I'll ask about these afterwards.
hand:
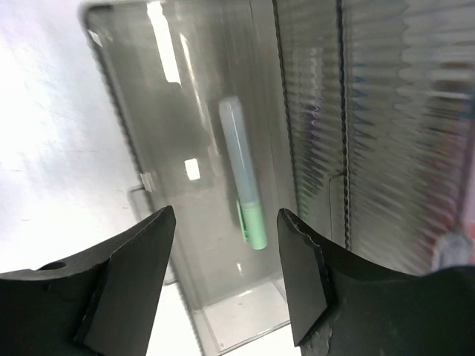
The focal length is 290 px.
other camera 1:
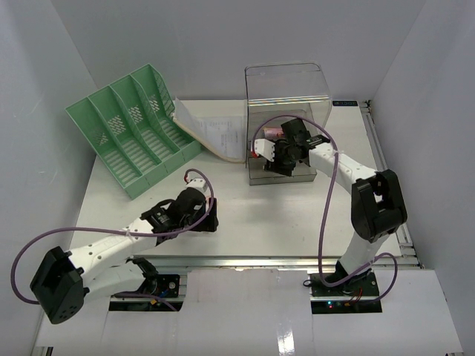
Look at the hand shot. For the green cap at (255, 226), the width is 0.8 in.
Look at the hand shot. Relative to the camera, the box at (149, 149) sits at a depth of 7.9 in.
